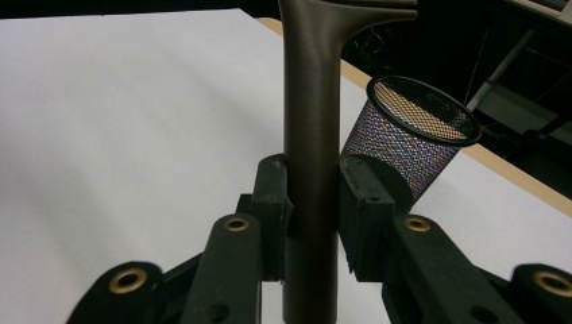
**Tell me which of the brown spatula at pixel (310, 135) and the point at (277, 308) is more distant from the lens.**
The point at (277, 308)

**From the camera's point of view, is the point at (480, 147) or the point at (101, 199) farther away?**
The point at (480, 147)

**How far off is the point at (219, 197) from whoever took this picture (centimetres)?**
Roughly 23.5 cm

**Tell me the distance from the viewpoint to the point at (19, 141). I need it in centimetres.**
Roughly 23.0 cm

**I'd like to know the distance between the point at (270, 294) and the brown spatula at pixel (310, 135). I need it in centimetres.**
Roughly 14.7 cm

